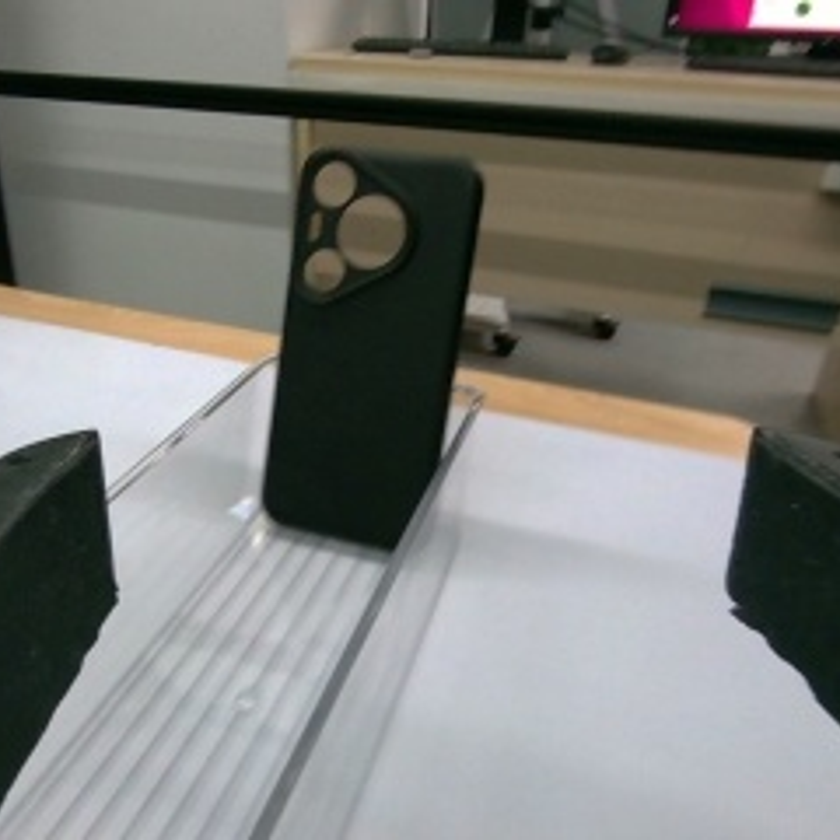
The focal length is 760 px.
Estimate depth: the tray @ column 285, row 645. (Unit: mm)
279 millimeters.

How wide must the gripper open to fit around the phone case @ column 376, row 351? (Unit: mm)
74 millimeters.

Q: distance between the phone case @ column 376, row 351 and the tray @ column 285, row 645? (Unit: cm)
12.1 centimeters.

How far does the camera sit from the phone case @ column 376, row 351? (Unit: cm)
31.3 centimeters.

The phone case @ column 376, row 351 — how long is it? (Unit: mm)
161 millimeters.

